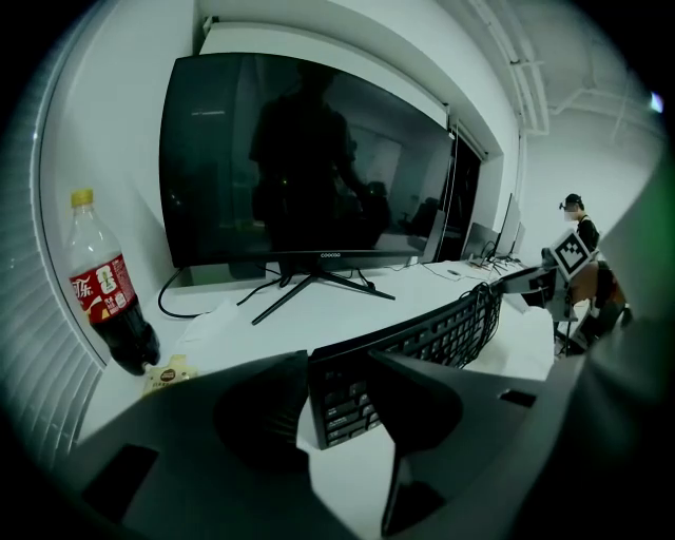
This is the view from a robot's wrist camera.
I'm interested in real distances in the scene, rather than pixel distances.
The estimated distance from the point at (207, 150) to the point at (365, 296) is 44 centimeters.
The picture puts the point at (365, 296) at a depth of 40 centimeters.
The point at (257, 264) appears at a camera distance of 38 centimeters.
The point at (436, 271) and the point at (365, 320) differ in depth, and the closer of them is the point at (365, 320).
